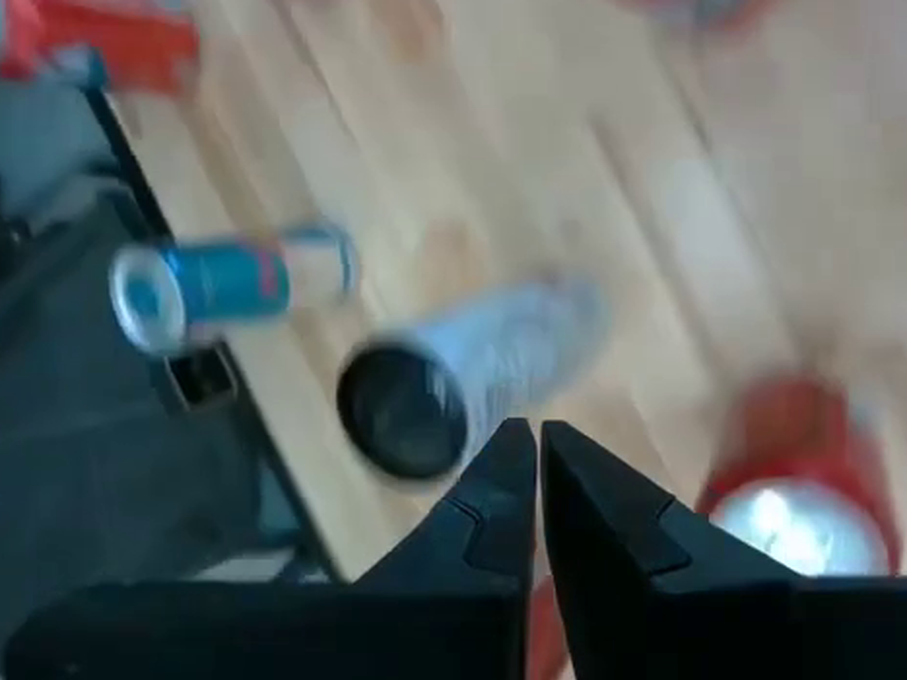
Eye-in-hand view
On which side, left or right, of the fingers is the light wooden board at pixel (799, 175)? Answer in JSON.
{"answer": "right"}
Which way and how far, horizontally and vertically, to line the fingers up with the red cola can at pixel (100, 45), in cm? Answer in JSON. Positive means left and down.
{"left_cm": 23.7, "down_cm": -9.0}
my fingertips and the white canned beverage at pixel (449, 375): how far apart, in cm? Answer in JSON.
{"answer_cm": 10.1}
Am I supposed to move up or down in my camera frame to point at the light wooden board at pixel (799, 175)? Answer in JSON.
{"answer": "up"}
How deep is the red cola can at pixel (100, 45) relative to the fingertips, in the gripper's pointing direction, in cm? Answer in JSON.
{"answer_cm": 30.6}
